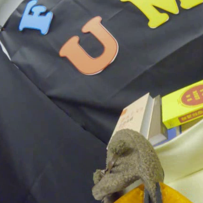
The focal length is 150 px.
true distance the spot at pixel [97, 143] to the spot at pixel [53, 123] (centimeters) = 34.0
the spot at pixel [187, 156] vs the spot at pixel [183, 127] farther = spot at pixel [183, 127]
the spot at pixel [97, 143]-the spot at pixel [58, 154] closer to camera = spot at pixel [58, 154]
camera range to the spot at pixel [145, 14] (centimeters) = 63.5
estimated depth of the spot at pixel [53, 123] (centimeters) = 95.8
